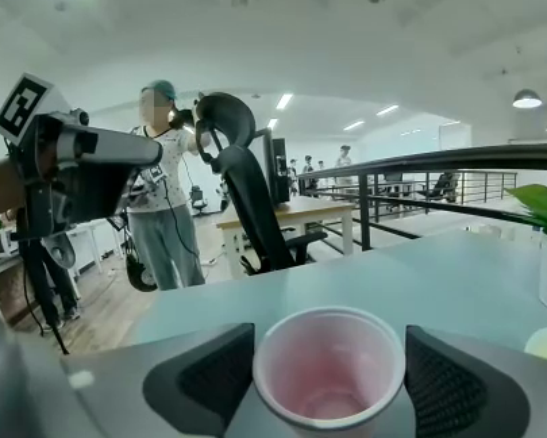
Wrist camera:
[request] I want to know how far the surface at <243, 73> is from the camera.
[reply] That's 249.8 cm.
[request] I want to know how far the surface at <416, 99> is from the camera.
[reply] That's 288.7 cm.
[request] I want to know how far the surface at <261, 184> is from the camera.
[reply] That's 39.5 cm.
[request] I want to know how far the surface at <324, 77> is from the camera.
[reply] That's 265.6 cm.
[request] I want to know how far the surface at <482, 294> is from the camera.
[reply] That's 18.8 cm.
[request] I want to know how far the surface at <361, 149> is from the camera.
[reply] That's 529.2 cm.
